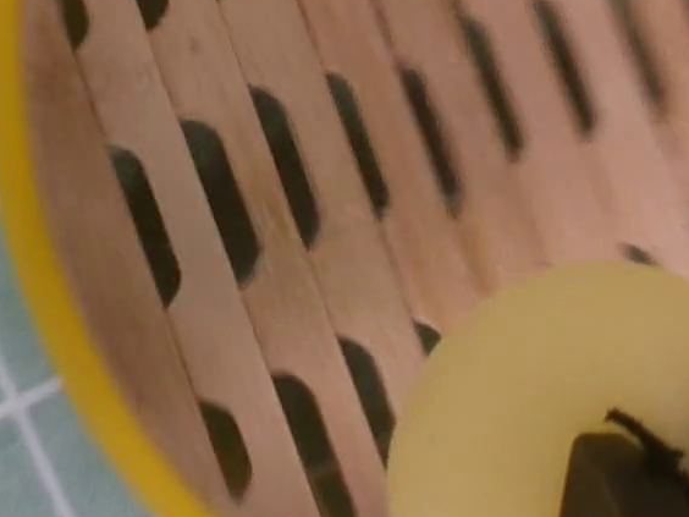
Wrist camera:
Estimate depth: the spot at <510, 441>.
approximately 11.5 centimeters
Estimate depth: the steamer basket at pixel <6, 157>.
approximately 16.7 centimeters
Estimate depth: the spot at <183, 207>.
approximately 20.0 centimeters
